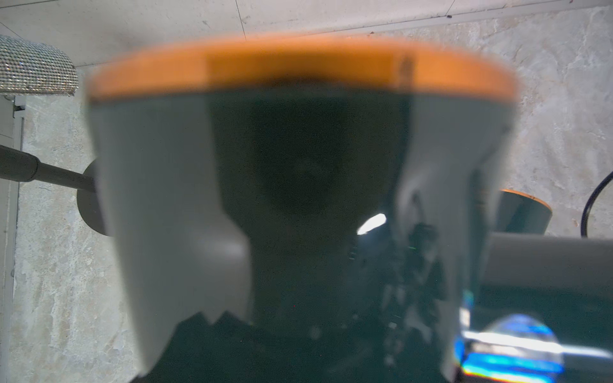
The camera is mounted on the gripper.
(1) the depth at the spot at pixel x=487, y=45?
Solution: 314mm.
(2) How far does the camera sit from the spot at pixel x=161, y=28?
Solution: 304mm.
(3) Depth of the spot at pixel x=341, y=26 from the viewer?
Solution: 319mm.
